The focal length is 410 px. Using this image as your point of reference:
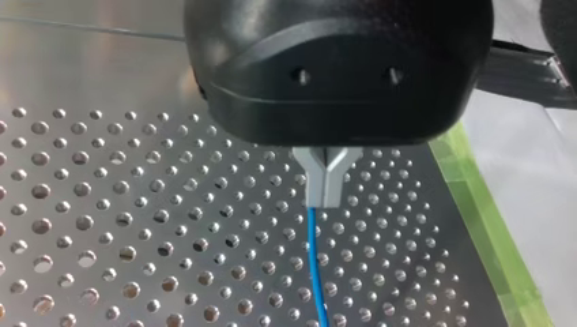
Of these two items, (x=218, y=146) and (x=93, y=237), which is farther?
(x=218, y=146)

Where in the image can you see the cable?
(313, 259)

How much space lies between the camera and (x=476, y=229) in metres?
0.352

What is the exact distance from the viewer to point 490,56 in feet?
1.675

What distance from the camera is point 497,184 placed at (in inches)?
15.45

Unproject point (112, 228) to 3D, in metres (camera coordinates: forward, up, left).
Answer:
(0.230, -0.029, 0.100)

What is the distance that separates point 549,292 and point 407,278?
0.493ft

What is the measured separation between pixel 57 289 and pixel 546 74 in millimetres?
597

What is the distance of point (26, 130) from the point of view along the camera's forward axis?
0.767ft

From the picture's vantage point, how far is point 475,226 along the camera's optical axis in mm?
353

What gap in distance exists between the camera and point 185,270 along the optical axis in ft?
0.774

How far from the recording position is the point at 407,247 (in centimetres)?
31.7

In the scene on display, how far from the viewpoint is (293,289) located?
25.8 cm

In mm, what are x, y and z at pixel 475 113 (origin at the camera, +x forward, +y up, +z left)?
(423, 64, -186)

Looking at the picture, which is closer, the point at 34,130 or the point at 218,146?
the point at 34,130

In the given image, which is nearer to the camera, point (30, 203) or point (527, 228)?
point (30, 203)

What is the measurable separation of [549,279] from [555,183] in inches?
4.83

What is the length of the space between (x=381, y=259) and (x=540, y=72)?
1.338ft
